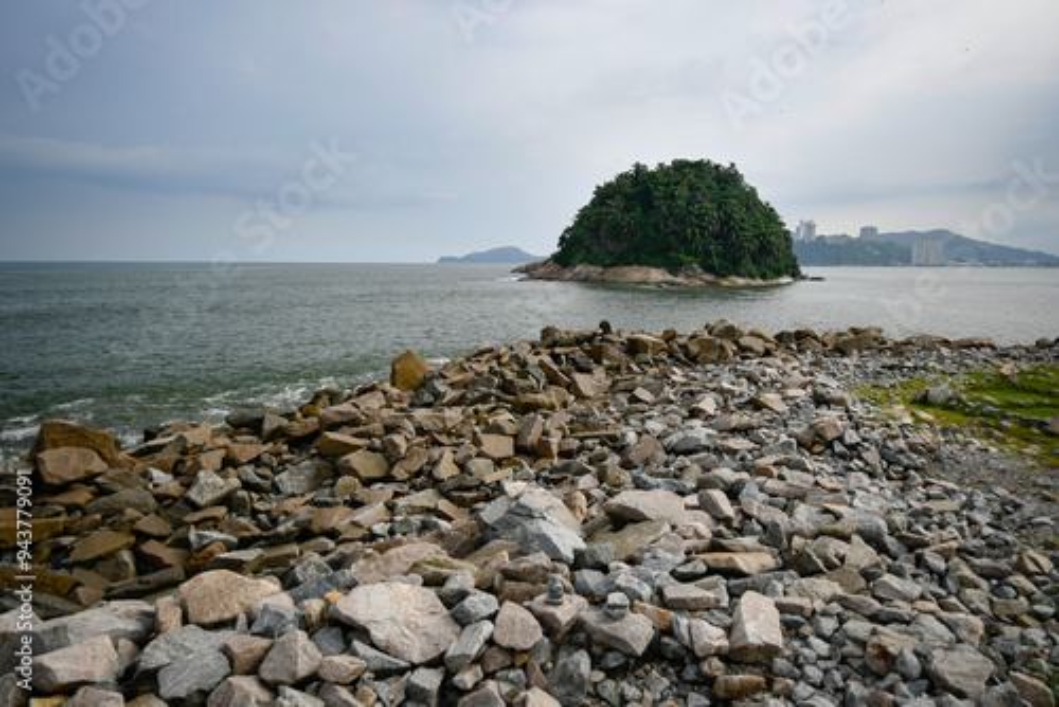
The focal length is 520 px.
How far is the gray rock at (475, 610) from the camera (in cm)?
394.1
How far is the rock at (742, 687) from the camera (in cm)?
348.0
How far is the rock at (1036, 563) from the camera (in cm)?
502.0
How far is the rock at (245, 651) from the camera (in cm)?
363.5
